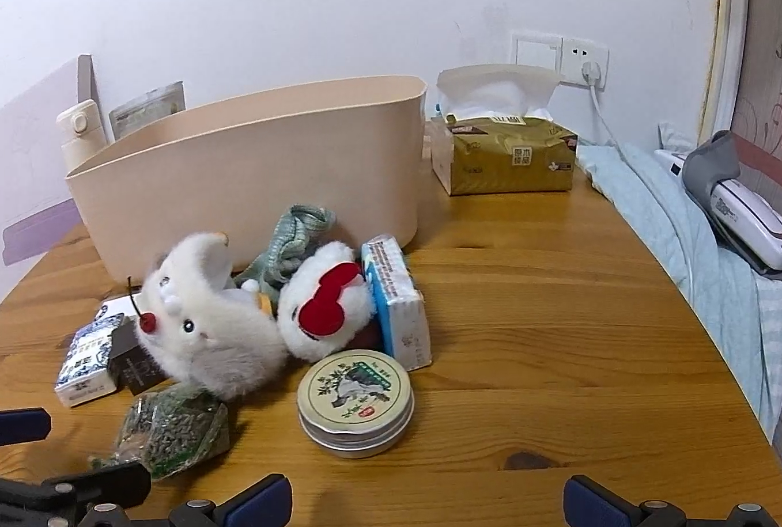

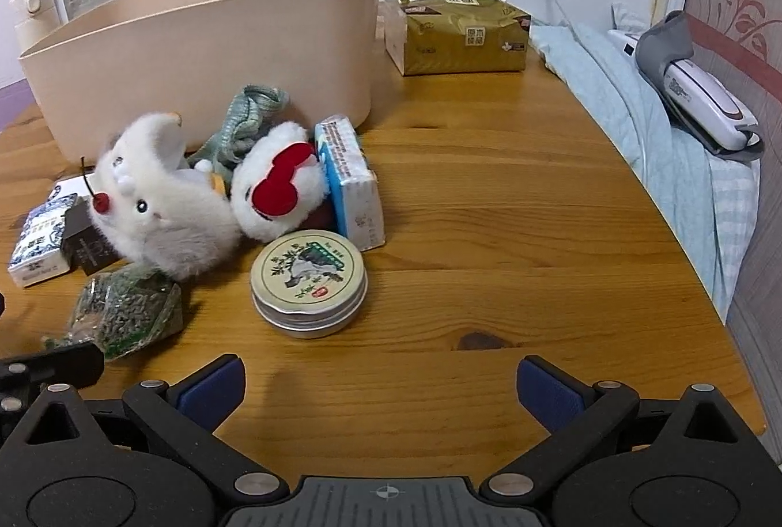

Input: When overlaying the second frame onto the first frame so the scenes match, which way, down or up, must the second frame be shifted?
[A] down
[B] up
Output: A
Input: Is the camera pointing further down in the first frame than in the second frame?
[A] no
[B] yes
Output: A
